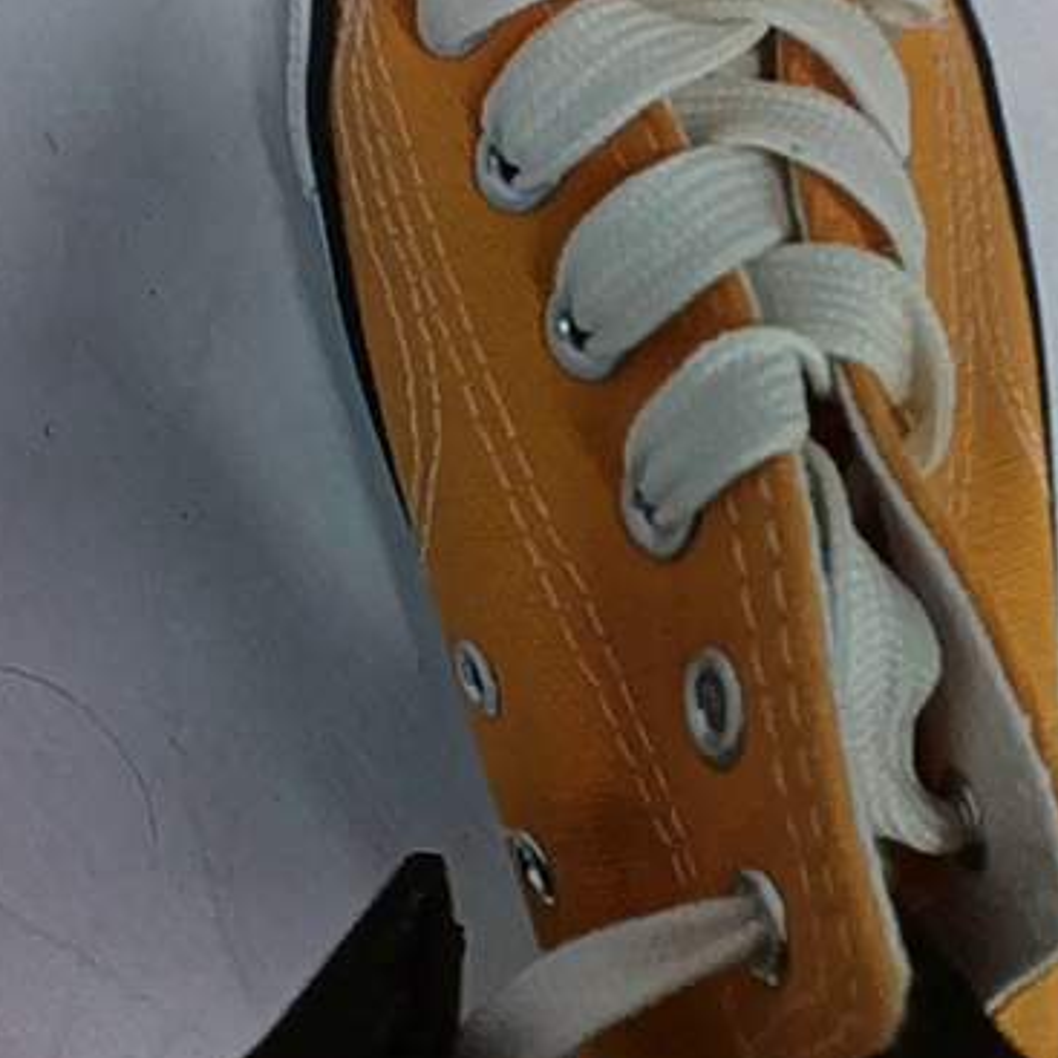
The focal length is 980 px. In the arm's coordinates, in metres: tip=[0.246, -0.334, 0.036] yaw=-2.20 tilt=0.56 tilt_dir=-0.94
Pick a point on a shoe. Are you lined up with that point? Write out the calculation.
Shoe: at (650, 134)
Going straight down, the gripper lands at: (650, 888)
Gap right in the picture: about -0.004 m
Gap up in the picture: about 0.073 m
Picture right, in the arm's axes = (cos(yaw), sin(yaw)) = (cos(-2.20), sin(-2.20)) = (-0.589, -0.808)
Picture up, in the arm's axes = (-sin(yaw), cos(yaw)) = (0.808, -0.589)
Move = gap right * picture right + gap up * picture up = -0.004 * (-0.589, -0.808) + 0.073 * (0.808, -0.589) = (0.061, -0.040) m
Target = tip + move = (0.246, -0.334) + (0.061, -0.040) = (0.307, -0.374) m
Distance to move = sqrt(0.061^2 + (-0.040)^2) = 0.073 m
Lined up (within 0.02 m)? 0.073 >= 0.02, so no
